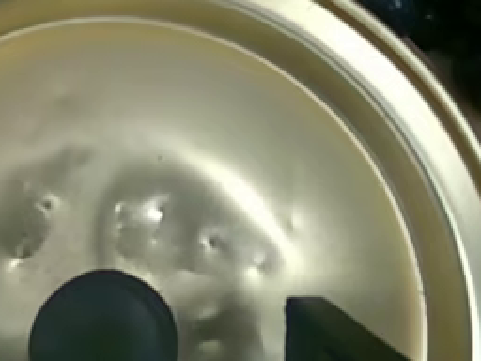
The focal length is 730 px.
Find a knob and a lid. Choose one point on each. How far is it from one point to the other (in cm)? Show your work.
Knob: pixel (106, 345), depth: about 13.6 cm
Lid: pixel (200, 143), depth: about 15.1 cm
Difference across the image: about 4.2 cm
Depth difference = 15.1 - 13.6 = 1.5 cm
Total distance = sqrt(difference across the image^2 + depth difference^2) = sqrt(4.2^2 + 1.5^2) = 4.5 cm
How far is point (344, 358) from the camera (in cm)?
8.9
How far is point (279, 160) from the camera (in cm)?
15.2
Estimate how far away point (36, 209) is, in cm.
14.7
